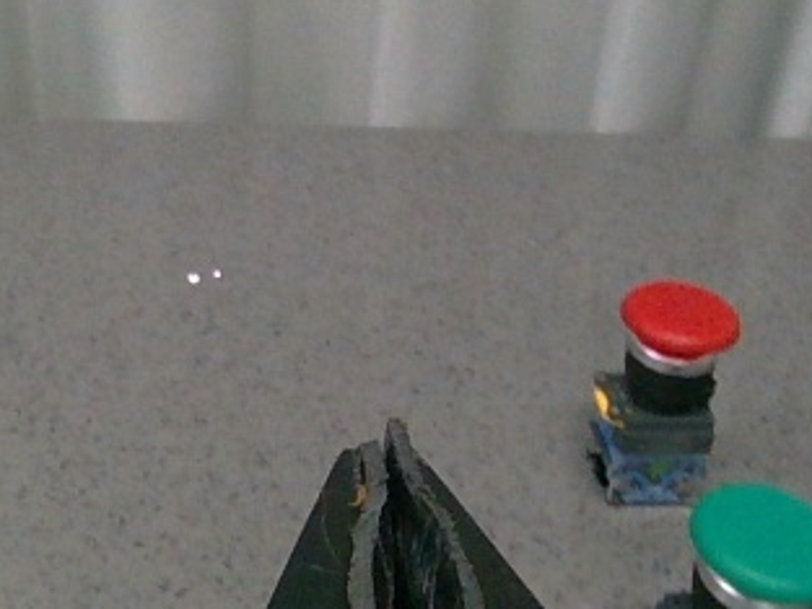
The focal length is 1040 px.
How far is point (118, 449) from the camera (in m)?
0.395
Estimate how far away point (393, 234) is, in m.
0.553
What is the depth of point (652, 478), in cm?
36.5
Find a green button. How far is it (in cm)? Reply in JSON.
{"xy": [771, 545], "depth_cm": 25.2}
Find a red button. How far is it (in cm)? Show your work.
Position in the image: (678, 320)
Edges: (629, 295), (731, 346)
Apparent span = √((731 − 629)² + (346 − 295)²) = 114 px
Actual span ≈ 3.6 cm
Distance = focal length × actual span / apparent span = 1040 × 3.6 / 114 = 32.8 cm
